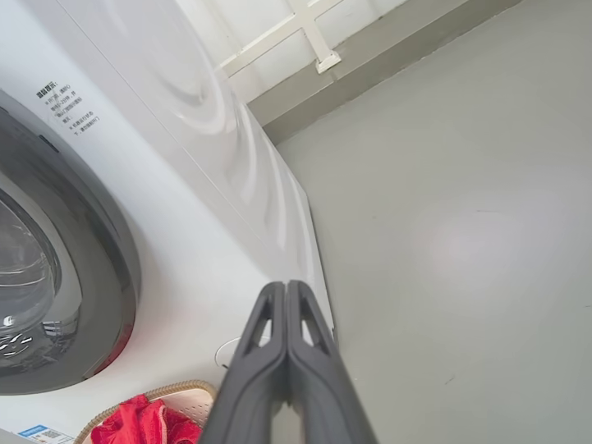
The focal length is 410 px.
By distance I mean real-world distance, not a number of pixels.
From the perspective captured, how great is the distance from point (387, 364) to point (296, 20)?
102.0cm

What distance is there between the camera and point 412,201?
792 mm

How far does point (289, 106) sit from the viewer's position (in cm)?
124.1

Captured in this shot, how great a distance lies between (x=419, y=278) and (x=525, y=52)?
0.63 metres

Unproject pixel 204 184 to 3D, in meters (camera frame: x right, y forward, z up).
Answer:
(-0.102, 0.448, 0.041)

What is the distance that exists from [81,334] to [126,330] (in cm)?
6.2

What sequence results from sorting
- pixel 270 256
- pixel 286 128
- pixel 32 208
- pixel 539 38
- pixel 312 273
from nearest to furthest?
pixel 32 208
pixel 270 256
pixel 312 273
pixel 539 38
pixel 286 128

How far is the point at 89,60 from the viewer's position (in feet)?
1.14

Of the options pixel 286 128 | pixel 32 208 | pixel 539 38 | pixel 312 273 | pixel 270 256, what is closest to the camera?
pixel 32 208

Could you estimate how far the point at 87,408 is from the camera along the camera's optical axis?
0.63 meters

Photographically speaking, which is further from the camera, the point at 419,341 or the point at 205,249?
the point at 419,341

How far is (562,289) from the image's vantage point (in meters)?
0.53

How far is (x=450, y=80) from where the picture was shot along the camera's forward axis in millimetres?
1028

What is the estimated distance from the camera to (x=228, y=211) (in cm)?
47.3

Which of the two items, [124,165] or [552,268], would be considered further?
[552,268]

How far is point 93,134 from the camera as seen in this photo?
0.36 m

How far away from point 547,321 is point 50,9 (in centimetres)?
61.8

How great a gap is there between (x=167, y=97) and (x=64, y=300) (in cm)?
26.8

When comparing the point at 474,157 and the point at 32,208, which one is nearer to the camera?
the point at 32,208

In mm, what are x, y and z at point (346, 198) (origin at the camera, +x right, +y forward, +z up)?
(110, 907, 50)

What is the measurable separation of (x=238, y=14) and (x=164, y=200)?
103.2 centimetres

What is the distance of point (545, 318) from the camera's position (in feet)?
1.67

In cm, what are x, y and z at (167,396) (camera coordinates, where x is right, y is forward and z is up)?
(-18.4, 54.5, -25.0)
